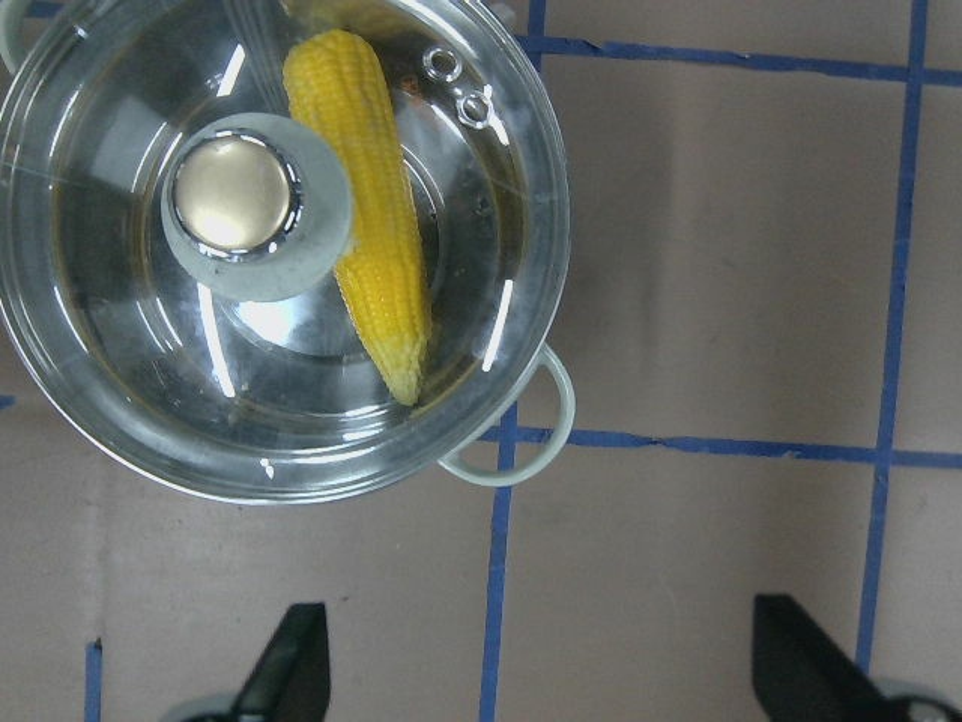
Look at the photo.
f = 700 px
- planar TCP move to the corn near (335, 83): left by 8 cm, then up by 17 cm
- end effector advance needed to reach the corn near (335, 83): 18 cm
